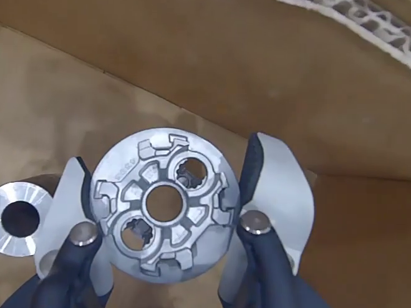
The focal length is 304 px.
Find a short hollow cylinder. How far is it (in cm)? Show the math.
Pixel: (14, 219)
Opposite edges: (1, 252), (25, 180)
Size in the image = sqrt((25 - 1)^2 + (252 - 180)^2) = 76 px
True size: about 3.7 cm
Distance from the camera = focal length * true size / size in the image = 304 * 3.7 / 76 = 14.8 cm
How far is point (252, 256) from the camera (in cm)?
8.0
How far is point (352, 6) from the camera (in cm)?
6.2
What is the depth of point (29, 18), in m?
0.160
